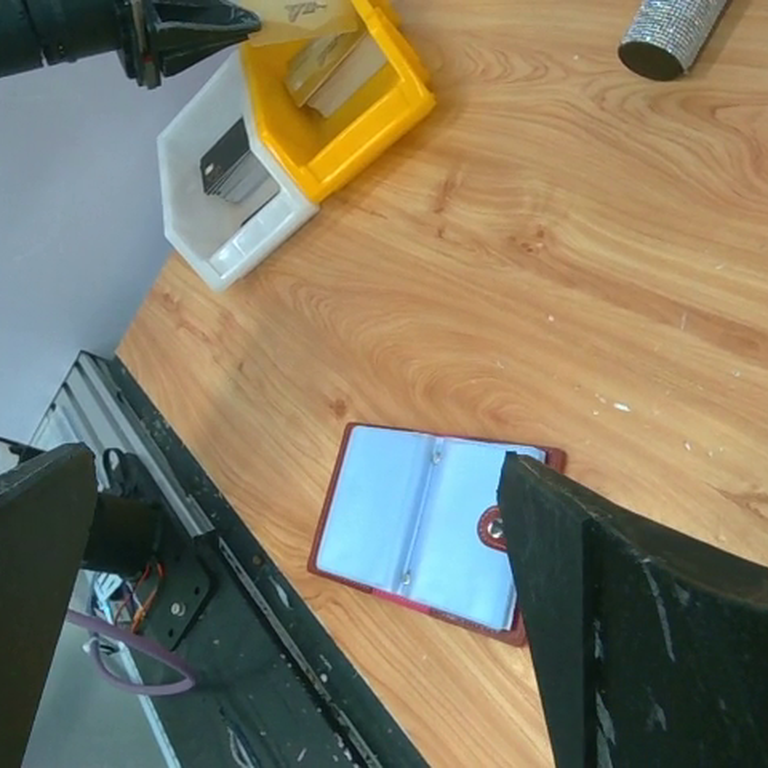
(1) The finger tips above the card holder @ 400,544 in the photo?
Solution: Yes
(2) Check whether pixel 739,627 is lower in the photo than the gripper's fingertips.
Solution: Yes
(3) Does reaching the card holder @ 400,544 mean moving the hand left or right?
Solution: Right
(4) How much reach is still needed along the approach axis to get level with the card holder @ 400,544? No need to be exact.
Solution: About 4 in
